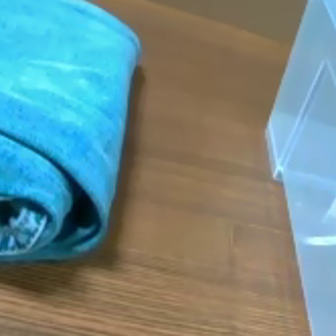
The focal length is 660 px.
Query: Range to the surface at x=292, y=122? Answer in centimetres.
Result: The depth is 41.6 cm.
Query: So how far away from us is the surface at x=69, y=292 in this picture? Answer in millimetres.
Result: Roughly 319 mm from the viewpoint.
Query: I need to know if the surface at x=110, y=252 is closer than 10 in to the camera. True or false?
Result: false
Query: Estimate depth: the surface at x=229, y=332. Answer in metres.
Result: Maybe 0.325 m.
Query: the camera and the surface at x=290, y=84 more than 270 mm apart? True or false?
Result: true
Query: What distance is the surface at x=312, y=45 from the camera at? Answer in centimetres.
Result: Somewhere near 38.9 cm.
